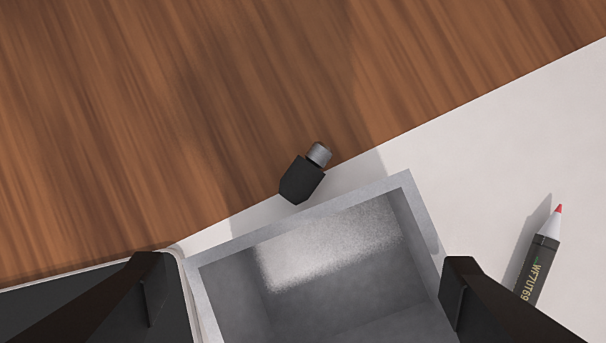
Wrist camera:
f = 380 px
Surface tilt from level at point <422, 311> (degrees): 90
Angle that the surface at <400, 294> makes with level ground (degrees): 0
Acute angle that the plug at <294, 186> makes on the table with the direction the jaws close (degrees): 55
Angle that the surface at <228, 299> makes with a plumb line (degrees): 0
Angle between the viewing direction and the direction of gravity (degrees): 8
